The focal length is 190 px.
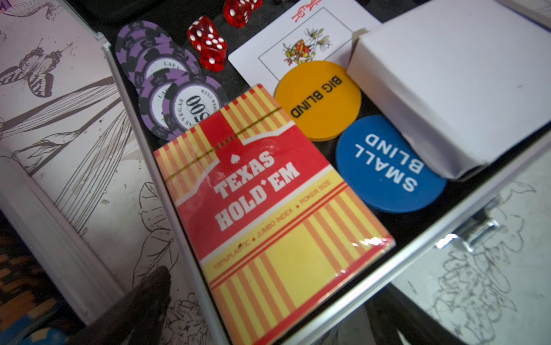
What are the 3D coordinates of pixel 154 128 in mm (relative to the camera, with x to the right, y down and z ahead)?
(-65, -22, 112)

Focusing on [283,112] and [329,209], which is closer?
[329,209]

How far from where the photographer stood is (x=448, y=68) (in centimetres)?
8.6

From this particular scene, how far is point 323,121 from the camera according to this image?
0.351 ft

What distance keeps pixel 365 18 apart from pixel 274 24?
0.212ft

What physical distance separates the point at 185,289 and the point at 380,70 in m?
0.148

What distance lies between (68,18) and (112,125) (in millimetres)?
179

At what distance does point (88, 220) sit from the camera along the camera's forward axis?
5.14 inches

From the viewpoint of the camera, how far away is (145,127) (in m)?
0.113

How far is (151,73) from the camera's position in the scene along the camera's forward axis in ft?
0.390

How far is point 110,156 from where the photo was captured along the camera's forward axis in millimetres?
146

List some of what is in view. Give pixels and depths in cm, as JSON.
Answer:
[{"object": "card deck", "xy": [268, 209], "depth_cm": 7.9}, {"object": "white box", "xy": [447, 89], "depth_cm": 8.2}]

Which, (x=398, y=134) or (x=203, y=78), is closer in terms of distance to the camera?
(x=398, y=134)

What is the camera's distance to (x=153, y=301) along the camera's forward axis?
83 millimetres

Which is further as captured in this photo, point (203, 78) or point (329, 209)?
point (203, 78)

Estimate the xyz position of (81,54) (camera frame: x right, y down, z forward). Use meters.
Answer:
(-0.187, -0.109, 0.195)

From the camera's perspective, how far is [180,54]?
0.127 metres

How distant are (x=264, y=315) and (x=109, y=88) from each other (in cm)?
20.9
